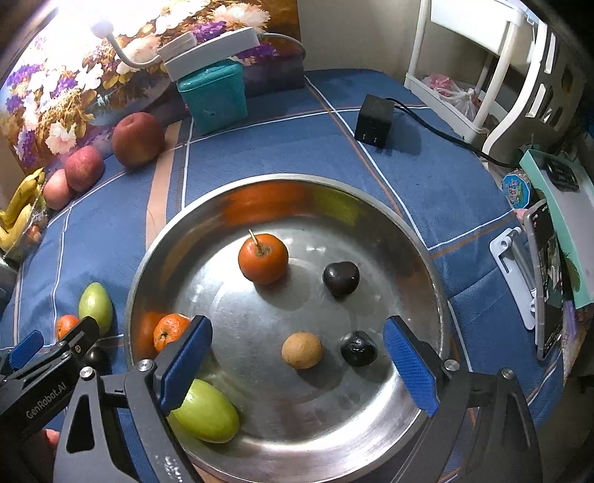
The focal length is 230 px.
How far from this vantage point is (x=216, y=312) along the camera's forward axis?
16.7cm

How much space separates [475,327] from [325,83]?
1.325 feet

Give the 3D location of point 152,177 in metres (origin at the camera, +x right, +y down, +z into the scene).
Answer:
(-0.173, -0.094, 0.225)

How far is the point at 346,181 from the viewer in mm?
210

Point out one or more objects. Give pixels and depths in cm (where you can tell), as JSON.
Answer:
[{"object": "phone holder", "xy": [520, 275]}, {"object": "brown fruit", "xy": [302, 350], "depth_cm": 13.2}, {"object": "green fruit", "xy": [206, 410], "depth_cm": 10.8}, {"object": "black adapter", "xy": [374, 120], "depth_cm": 20.3}, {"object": "white rack", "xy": [482, 74]}, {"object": "steel bowl", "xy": [408, 231], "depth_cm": 15.0}]

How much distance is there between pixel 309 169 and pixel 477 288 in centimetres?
20.3

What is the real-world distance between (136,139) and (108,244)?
0.132m

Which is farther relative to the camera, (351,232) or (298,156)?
(298,156)

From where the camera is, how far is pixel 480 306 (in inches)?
6.06

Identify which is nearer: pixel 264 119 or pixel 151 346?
pixel 151 346

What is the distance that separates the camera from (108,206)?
0.215m

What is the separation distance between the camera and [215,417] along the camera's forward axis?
107 millimetres

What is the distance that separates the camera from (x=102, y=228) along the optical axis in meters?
0.202

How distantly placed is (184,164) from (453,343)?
0.328 m

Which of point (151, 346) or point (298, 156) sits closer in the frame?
point (151, 346)

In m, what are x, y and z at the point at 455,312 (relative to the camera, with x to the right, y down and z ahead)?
(0.136, 0.048, 0.154)

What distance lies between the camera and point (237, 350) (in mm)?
155

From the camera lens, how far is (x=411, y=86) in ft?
1.124
